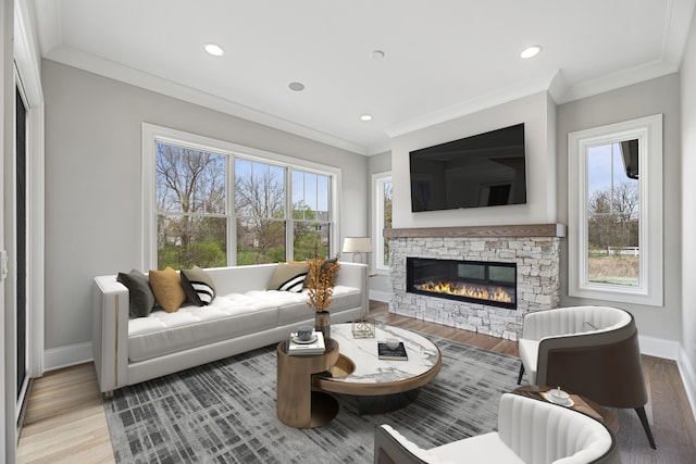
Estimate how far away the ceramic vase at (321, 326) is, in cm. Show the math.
Endpoints: (325, 310), (324, 339)
Real span ≈ 21.0 cm
Span in the image = √((325 - 324)² + (339 - 310)²) = 29 px
Focal length ≈ 310 px
Depth = focal length · real span / span in the image = 310 · 21.0 / 29 = 224.5 cm
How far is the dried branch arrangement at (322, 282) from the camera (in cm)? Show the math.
Endpoints: (324, 259), (317, 313)
Real span ≈ 39.4 cm
Span in the image = √((324 - 317)² + (313 - 259)²) = 54 px
Depth = focal length · real span / span in the image = 310 · 39.4 / 54 = 226.2 cm
